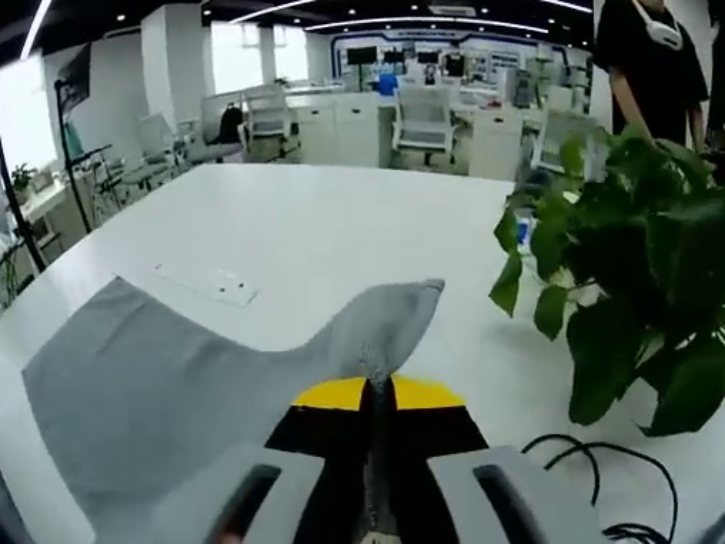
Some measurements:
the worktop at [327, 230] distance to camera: 2.0 feet
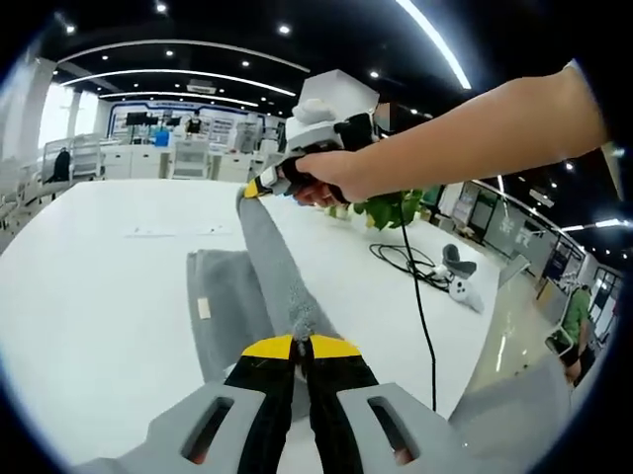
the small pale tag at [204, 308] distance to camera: 0.9 feet
